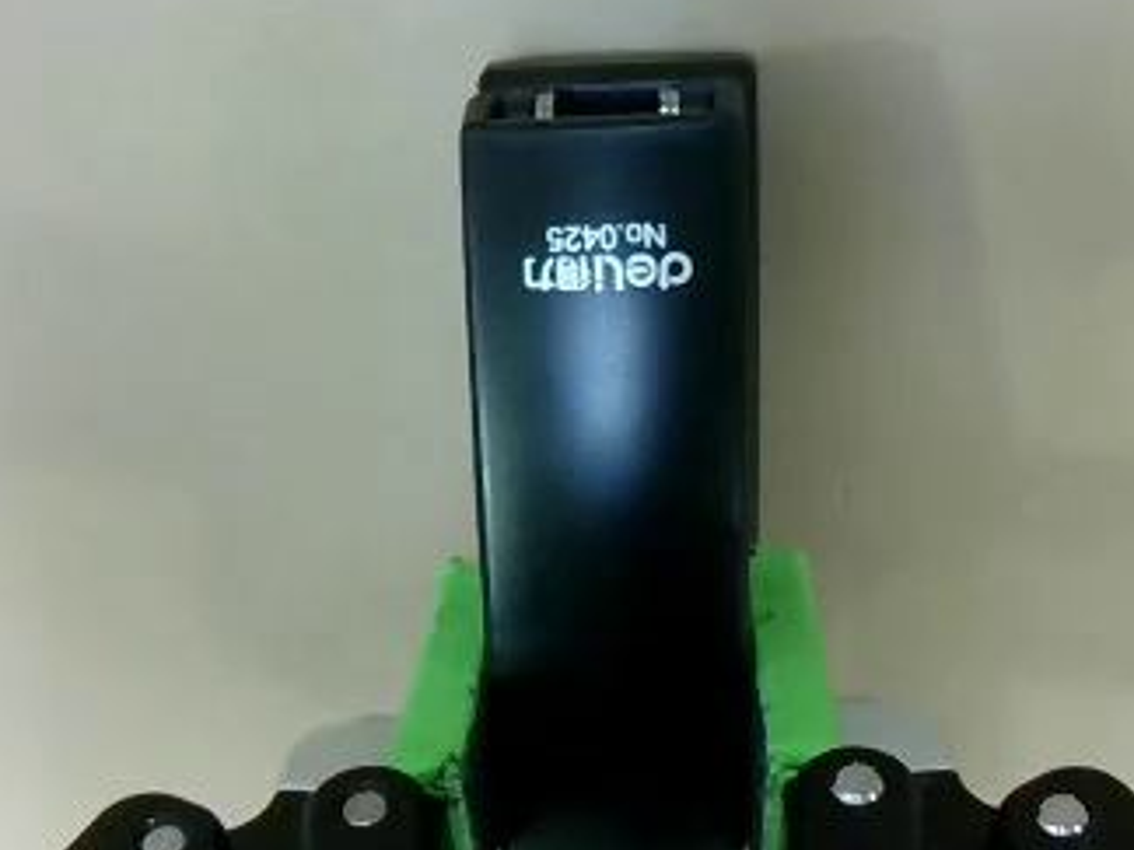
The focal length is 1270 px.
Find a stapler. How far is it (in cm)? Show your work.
Pixel: (610, 477)
Endpoints: (477, 554), (754, 554)
Size in pixels = 754 - 477 = 277 px
Real size ≈ 2.8 cm
Depth = focal length * real size / size in pixels = 1270 * 2.8 / 277 = 12.8 cm
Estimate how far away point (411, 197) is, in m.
0.165
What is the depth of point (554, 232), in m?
0.118
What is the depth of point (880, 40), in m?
0.146
